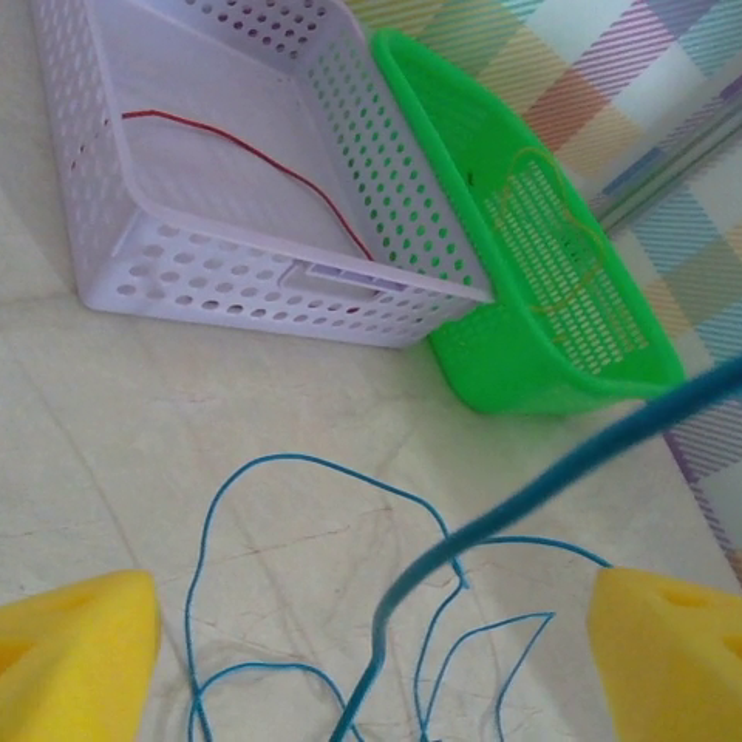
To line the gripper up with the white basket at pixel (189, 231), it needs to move 73 millimeters left.
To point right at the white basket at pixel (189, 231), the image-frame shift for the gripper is up.
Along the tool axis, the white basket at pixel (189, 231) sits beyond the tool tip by 179 millimeters.
